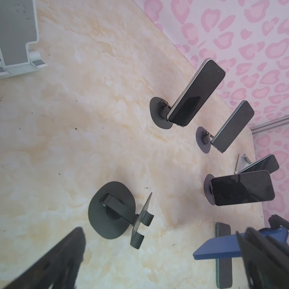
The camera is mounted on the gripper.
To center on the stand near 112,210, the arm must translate left.
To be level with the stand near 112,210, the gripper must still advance 13.6 cm.
